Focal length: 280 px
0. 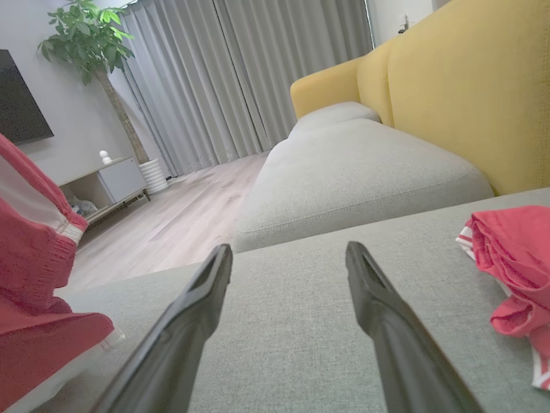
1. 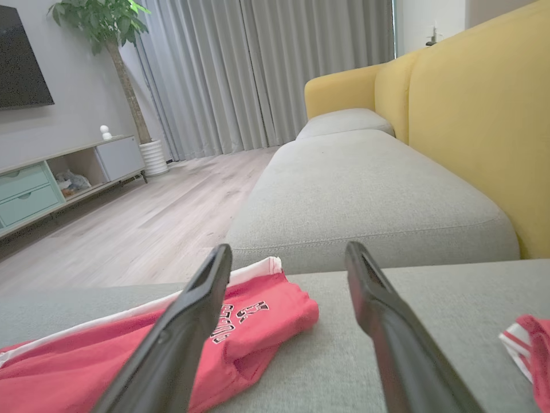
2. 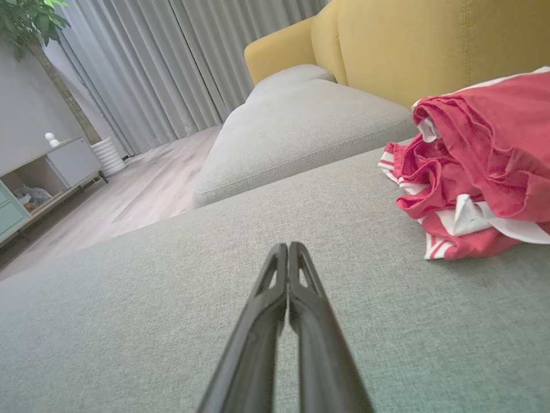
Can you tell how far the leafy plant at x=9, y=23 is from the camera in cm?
~244 cm
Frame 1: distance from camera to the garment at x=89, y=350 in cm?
~23 cm
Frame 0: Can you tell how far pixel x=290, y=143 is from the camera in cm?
~130 cm
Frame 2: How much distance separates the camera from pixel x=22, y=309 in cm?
~35 cm
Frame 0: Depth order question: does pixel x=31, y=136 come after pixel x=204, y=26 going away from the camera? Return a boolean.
False
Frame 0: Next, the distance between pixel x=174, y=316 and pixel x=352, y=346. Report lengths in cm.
~17 cm
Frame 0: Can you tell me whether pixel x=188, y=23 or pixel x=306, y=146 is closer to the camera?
Pixel x=306, y=146
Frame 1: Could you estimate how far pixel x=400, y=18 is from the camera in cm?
~261 cm
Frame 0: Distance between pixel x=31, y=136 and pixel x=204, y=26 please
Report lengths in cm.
~212 cm
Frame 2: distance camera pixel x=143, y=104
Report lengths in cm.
~356 cm
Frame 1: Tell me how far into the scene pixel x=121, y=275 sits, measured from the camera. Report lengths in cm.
~121 cm
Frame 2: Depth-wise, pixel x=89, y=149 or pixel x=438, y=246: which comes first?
Pixel x=438, y=246
